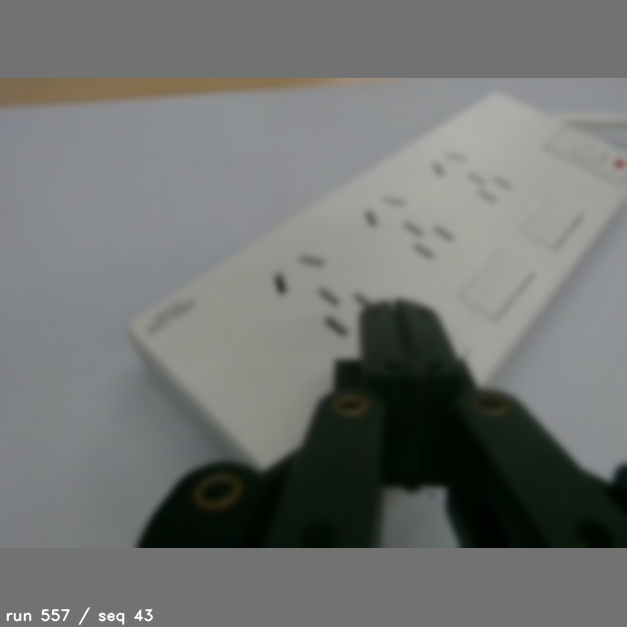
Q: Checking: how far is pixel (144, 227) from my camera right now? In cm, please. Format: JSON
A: {"estimate_cm": 18.2}
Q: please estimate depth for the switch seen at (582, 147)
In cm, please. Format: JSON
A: {"estimate_cm": 18.4}
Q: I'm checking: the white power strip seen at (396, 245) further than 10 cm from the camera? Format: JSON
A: {"estimate": true}
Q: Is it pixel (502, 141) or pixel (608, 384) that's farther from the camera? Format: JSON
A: {"estimate": "pixel (502, 141)"}
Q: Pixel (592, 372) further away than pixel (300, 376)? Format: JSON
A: {"estimate": true}
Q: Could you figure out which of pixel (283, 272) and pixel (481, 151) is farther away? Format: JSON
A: {"estimate": "pixel (481, 151)"}
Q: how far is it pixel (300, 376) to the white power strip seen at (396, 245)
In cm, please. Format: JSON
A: {"estimate_cm": 6.0}
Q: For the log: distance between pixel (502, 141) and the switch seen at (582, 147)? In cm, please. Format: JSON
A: {"estimate_cm": 3.7}
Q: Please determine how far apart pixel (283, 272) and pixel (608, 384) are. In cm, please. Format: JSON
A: {"estimate_cm": 12.1}
